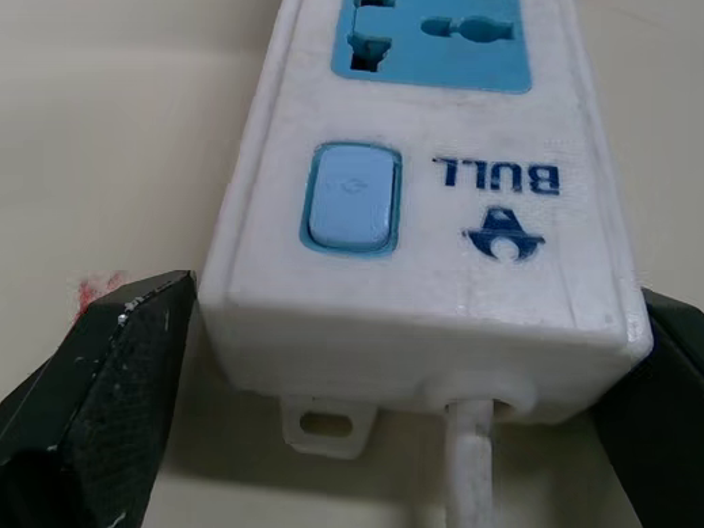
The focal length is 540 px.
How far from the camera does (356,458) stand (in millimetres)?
90

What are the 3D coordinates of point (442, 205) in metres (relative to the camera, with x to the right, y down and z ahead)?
(0.013, -0.008, 0.076)

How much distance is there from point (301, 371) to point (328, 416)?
1.3 cm

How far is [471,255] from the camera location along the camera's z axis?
73 millimetres

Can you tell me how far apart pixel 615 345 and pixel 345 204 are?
0.039m

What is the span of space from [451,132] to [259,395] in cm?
5.5

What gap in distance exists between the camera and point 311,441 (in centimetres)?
8.8

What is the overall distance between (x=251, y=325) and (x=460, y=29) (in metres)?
0.068

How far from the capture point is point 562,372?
0.245 feet

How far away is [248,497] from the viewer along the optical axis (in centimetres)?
8.6

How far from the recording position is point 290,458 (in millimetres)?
90

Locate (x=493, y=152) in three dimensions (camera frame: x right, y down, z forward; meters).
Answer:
(0.021, -0.017, 0.082)

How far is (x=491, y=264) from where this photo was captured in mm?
72

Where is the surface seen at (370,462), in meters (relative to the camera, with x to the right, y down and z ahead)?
(0.003, 0.033, 0.090)

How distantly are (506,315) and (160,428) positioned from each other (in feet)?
0.169

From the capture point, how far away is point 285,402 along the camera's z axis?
0.284ft

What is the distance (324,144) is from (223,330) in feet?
0.105

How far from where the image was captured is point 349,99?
0.287 feet
